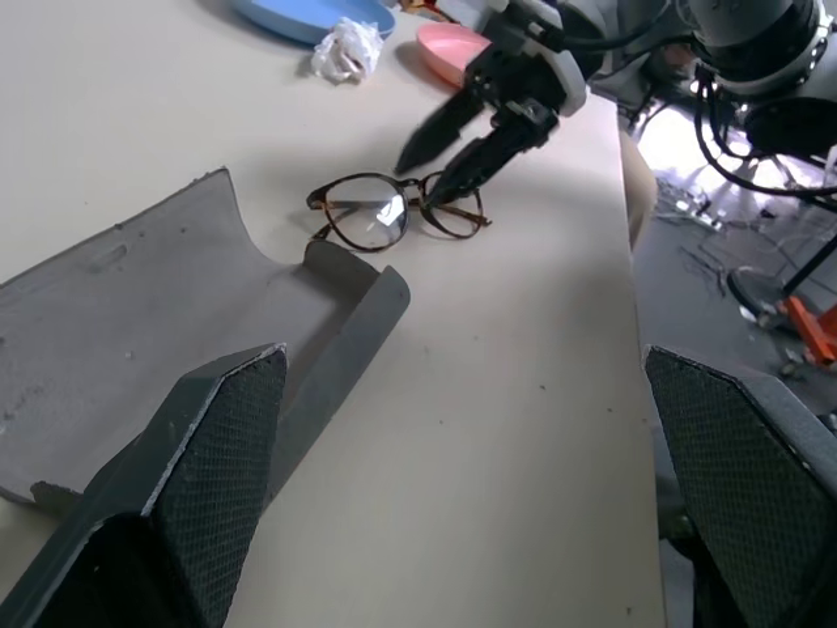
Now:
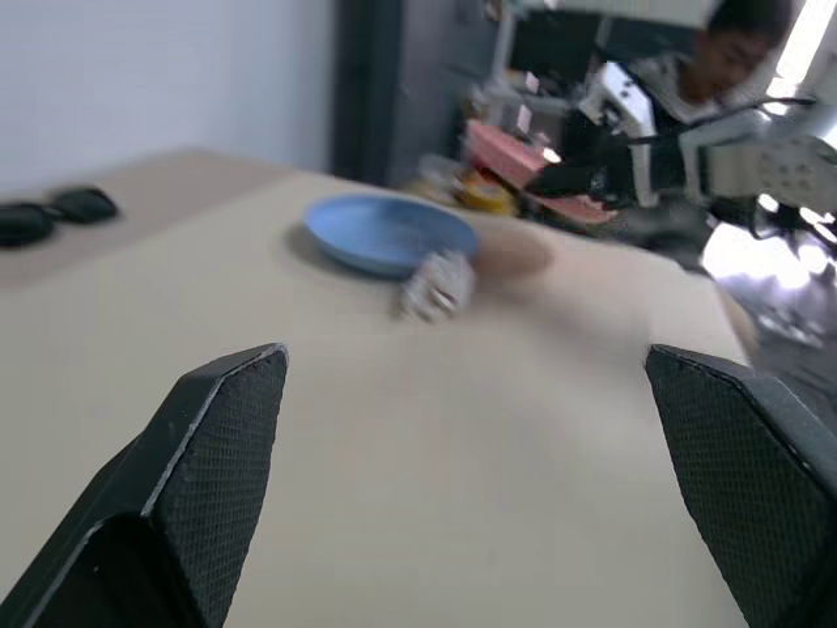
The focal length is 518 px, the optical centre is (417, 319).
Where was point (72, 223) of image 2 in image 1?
out of view
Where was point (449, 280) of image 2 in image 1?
[359, 46]
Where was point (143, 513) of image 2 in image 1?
on the gripper
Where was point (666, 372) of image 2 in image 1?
on the gripper
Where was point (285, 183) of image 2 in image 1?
out of view
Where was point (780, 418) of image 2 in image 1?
on the gripper
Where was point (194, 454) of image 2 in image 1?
on the gripper
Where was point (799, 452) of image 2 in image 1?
on the gripper
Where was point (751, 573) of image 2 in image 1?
on the gripper
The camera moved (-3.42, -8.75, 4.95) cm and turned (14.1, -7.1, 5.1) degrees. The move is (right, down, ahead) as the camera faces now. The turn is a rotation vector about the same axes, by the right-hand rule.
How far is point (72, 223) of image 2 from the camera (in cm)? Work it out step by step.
Match in image 1: out of view, so can't triangulate
Estimated depth: about 52.7 cm
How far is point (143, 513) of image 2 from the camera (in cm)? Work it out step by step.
Match in image 1: it moves with the camera, so can't triangulate
Estimated depth: about 5.5 cm
